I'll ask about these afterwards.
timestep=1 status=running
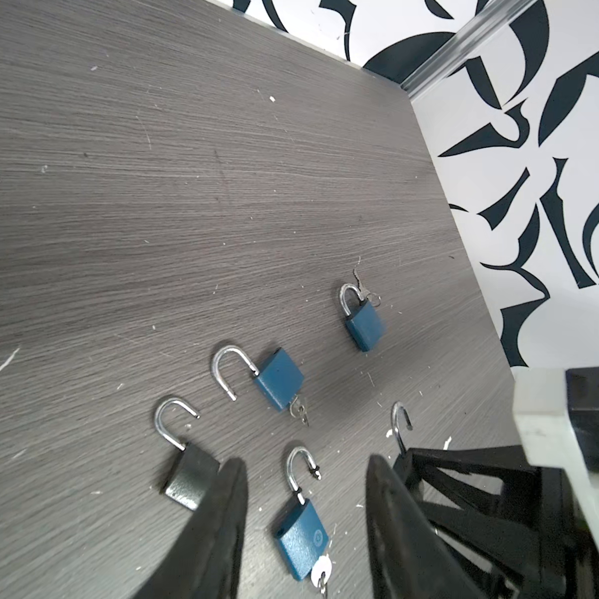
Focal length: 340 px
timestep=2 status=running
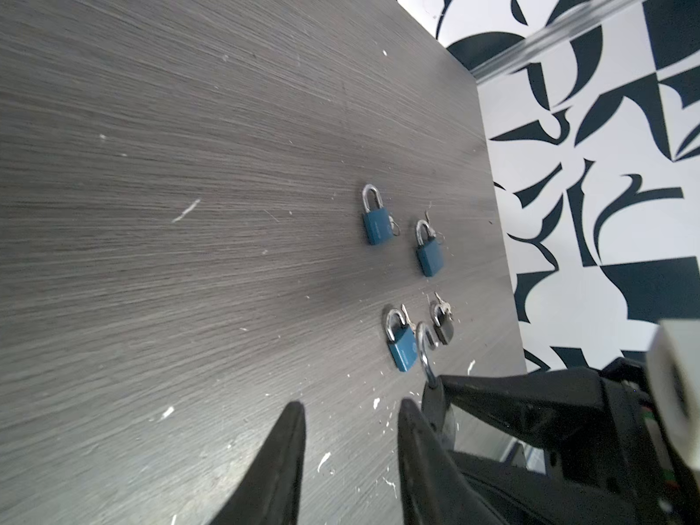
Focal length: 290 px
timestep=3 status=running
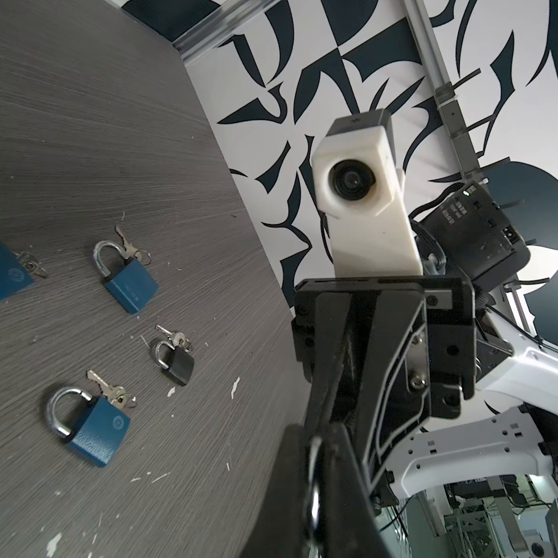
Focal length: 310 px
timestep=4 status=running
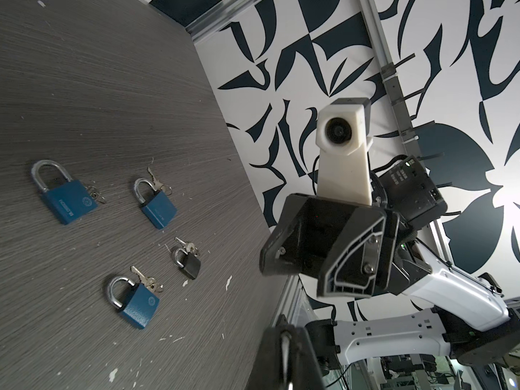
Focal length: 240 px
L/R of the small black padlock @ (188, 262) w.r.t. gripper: left
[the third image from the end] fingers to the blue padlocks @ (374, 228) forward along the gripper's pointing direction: 0.24 meters
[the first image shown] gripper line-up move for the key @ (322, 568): 0.02 meters to the right; 0.22 meters down
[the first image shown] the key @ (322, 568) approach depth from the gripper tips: 0.08 meters
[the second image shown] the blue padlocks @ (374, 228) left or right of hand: right
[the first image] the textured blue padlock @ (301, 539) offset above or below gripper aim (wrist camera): 0.19 meters down
